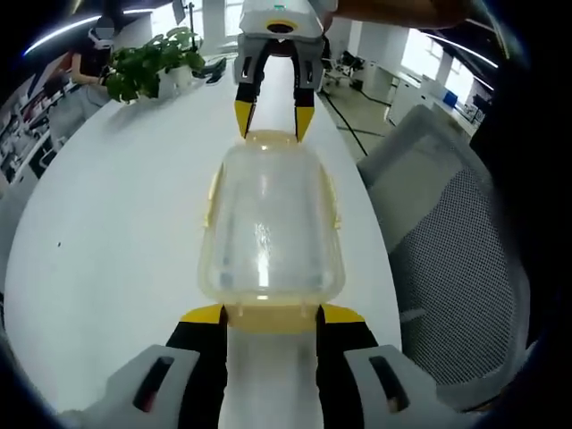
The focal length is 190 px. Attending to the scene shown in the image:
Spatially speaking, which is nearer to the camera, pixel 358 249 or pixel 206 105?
pixel 358 249

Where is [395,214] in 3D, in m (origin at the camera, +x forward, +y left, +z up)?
(0.269, -0.188, 0.005)

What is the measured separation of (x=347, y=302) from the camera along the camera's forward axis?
0.188 meters

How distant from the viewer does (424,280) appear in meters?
0.197

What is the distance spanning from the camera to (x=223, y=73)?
65.2 centimetres

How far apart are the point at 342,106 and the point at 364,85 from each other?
118.5 centimetres

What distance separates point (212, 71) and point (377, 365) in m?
0.950

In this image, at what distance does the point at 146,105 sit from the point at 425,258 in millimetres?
887

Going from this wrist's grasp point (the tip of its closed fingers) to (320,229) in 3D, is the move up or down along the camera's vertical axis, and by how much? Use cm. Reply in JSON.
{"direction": "up", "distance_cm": 3.6}

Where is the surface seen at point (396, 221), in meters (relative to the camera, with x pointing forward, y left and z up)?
(0.265, -0.187, -0.007)

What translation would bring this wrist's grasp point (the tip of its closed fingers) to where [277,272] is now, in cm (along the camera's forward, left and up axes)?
(6.0, 0.0, -0.5)

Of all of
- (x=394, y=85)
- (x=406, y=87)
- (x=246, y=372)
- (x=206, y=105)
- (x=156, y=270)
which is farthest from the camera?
(x=394, y=85)

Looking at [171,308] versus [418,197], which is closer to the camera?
[171,308]

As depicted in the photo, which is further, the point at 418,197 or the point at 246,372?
the point at 418,197

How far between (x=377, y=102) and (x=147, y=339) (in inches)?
168.81

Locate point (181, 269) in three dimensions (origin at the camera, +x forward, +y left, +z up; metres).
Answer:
(0.196, 0.116, -0.062)

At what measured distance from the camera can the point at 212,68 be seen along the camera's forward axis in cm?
59.9

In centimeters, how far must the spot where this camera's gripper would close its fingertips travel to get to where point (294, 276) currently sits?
6.3

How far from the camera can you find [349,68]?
112.40 inches

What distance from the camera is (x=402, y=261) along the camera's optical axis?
24.1 centimetres

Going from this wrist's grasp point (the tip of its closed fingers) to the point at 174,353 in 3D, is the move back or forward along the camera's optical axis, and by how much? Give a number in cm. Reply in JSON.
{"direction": "back", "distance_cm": 7.4}

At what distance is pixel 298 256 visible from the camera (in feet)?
0.647

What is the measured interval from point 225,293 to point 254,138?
0.571ft

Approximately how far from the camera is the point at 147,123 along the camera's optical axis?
388 mm

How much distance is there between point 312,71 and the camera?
0.519 feet

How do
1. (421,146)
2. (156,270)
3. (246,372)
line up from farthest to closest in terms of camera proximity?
(421,146) → (156,270) → (246,372)

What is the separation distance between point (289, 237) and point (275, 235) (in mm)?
15
